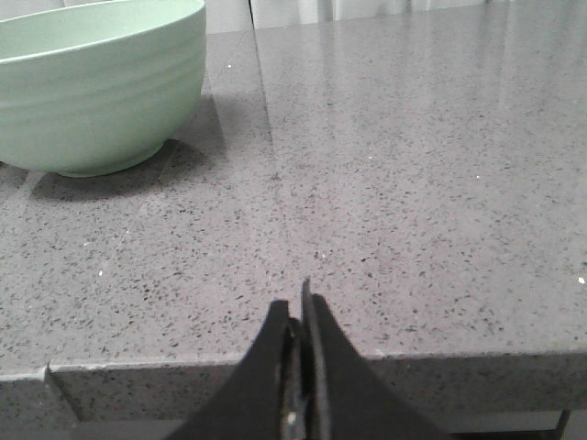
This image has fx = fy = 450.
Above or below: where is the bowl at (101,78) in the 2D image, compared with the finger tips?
above
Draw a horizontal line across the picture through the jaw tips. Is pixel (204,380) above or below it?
below
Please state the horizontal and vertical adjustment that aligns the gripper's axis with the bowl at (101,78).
110 mm to the left, 50 mm up
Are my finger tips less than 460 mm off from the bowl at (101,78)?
yes
